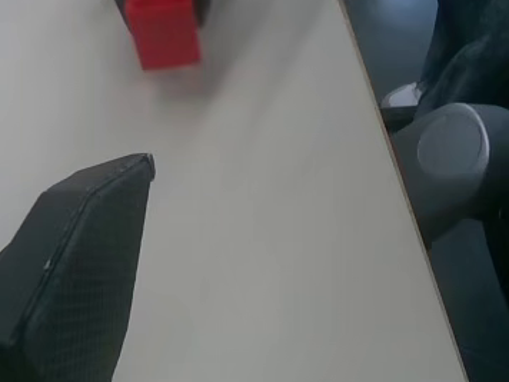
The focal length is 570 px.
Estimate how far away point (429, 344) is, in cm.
22.3
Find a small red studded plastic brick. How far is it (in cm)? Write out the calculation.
Position in the image: (160, 19)
Endpoints: (127, 23), (194, 14)
Apparent span = √((194 − 127)² + (23 − 14)²) = 68 px
Actual span ≈ 3.1 cm
Depth = focal length × actual span / apparent span = 570 × 3.1 / 68 = 26.0 cm
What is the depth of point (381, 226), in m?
0.250
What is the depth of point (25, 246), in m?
0.067
